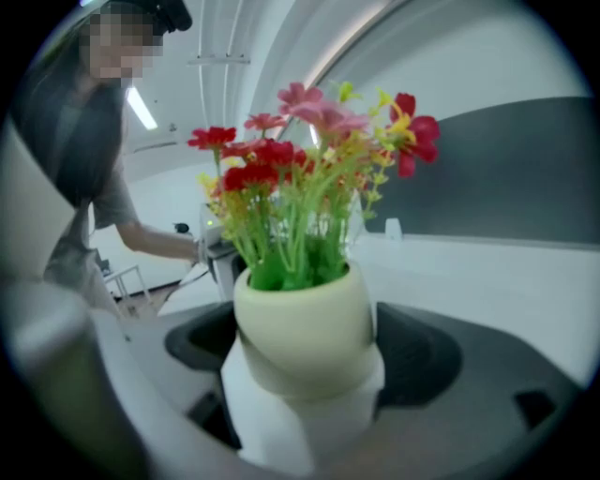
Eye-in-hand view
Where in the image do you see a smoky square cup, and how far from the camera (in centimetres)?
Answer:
The camera can't see the smoky square cup from here.
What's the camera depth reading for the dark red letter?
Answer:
The camera can't see the dark red letter from here.
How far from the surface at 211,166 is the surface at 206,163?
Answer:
14.9cm.
